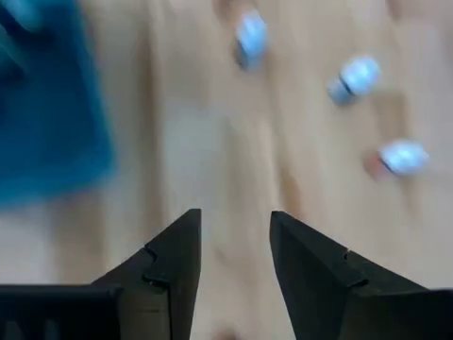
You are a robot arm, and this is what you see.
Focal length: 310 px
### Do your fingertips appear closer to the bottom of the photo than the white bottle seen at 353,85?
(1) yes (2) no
1

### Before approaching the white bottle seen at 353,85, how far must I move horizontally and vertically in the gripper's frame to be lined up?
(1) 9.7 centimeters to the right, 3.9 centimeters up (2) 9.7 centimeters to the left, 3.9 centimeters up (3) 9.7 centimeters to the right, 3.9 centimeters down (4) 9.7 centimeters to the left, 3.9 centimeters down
1

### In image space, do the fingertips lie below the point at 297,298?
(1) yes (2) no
2

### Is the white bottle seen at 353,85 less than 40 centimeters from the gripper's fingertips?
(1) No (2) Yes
2

